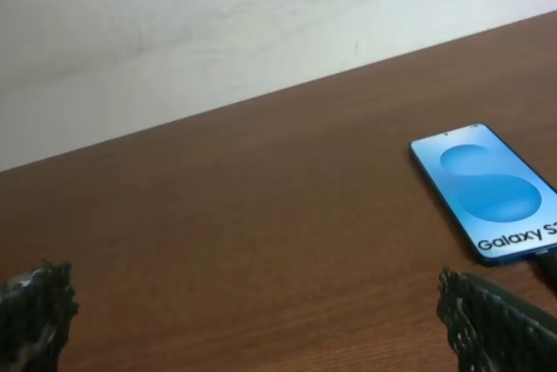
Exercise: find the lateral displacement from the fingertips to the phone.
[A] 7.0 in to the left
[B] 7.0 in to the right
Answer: B
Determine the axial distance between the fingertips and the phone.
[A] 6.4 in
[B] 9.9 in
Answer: A
